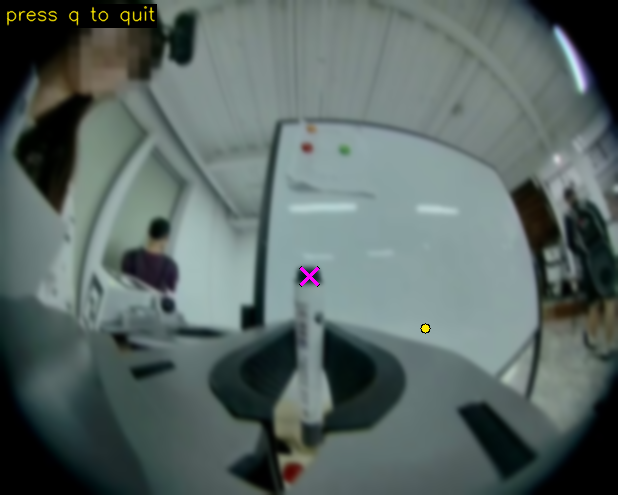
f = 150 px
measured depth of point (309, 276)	3.6 inches.
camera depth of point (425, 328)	8.9 inches.
